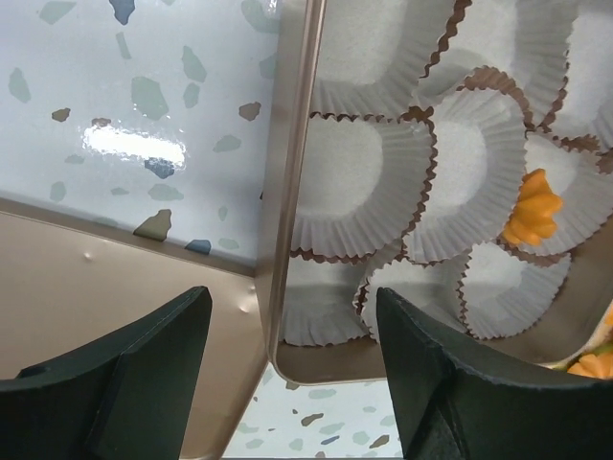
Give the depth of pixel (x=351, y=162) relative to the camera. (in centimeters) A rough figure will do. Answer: 19 centimeters
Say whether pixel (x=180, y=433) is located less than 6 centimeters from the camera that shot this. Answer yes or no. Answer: no
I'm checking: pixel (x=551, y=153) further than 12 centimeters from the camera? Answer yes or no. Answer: yes
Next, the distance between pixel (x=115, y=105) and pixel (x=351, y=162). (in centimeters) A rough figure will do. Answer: 12 centimeters
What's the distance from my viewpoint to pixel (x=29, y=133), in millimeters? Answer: 171 millimeters
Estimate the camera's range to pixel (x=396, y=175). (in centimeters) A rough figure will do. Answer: 20 centimeters
